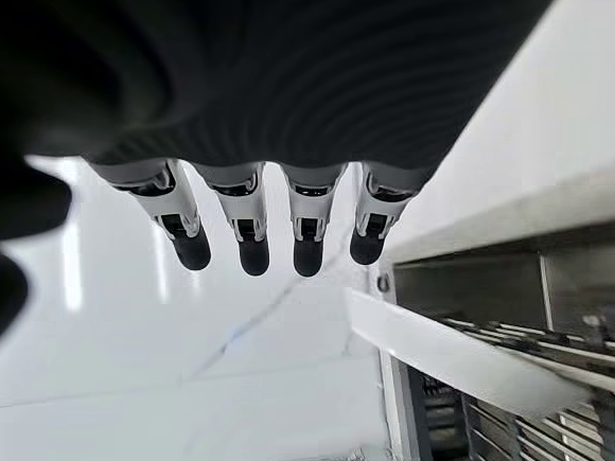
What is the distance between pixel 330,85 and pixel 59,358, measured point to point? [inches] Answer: about 27.7 inches
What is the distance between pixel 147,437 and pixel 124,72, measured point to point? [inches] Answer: about 26.8 inches
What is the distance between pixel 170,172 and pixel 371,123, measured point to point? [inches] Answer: about 2.6 inches
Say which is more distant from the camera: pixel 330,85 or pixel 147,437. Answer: pixel 147,437
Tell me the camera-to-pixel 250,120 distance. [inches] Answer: about 2.5 inches
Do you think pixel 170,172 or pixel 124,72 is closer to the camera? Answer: pixel 124,72
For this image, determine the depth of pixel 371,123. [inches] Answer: about 2.5 inches
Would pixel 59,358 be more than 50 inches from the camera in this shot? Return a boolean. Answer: false
